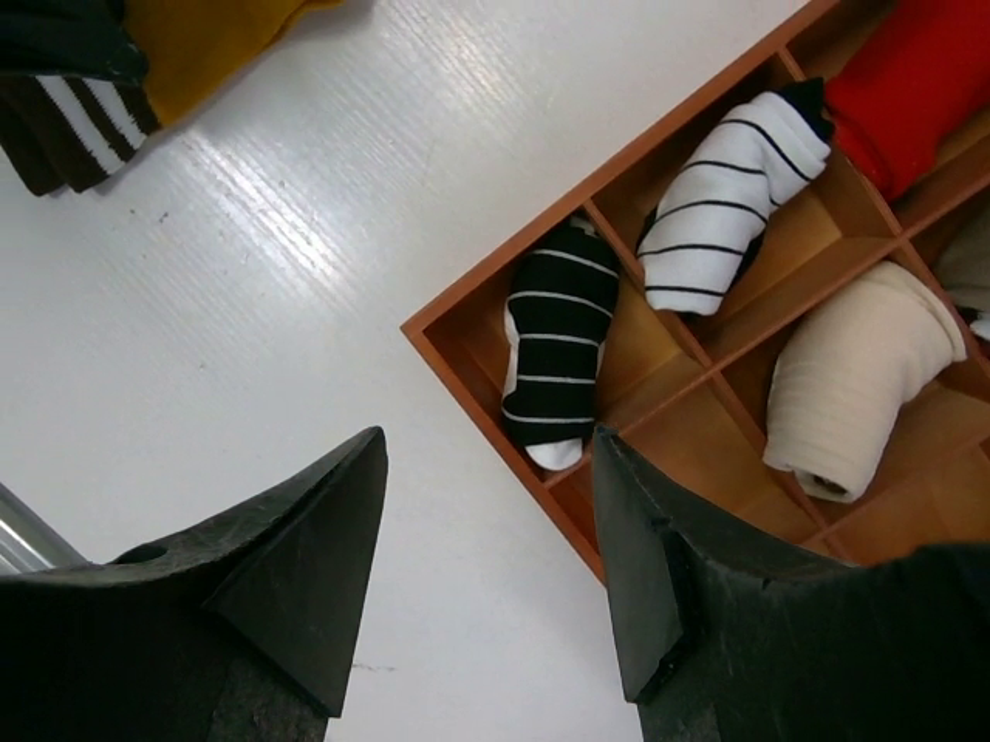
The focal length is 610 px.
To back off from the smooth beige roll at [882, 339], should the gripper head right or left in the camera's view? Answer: left
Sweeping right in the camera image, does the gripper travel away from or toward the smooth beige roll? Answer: toward
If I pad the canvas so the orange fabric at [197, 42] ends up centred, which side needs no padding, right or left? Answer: right
